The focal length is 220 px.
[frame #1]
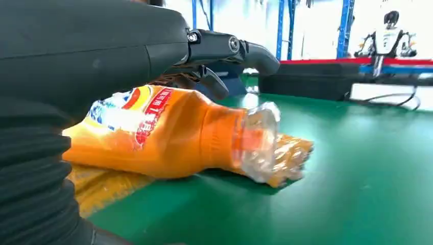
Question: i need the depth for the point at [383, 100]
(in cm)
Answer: The camera is 58.3cm from the point at [383, 100].

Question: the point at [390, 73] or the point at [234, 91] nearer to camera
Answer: The point at [234, 91] is in front.

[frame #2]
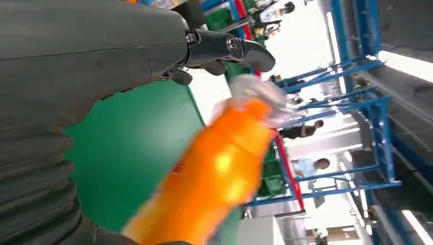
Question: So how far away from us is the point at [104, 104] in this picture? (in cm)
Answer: Somewhere near 44.1cm.

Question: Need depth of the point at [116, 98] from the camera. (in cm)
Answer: Somewhere near 47.6cm.

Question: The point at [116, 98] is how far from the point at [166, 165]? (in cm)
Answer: About 21.0cm apart.

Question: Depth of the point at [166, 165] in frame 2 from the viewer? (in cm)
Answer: Around 57.5cm.

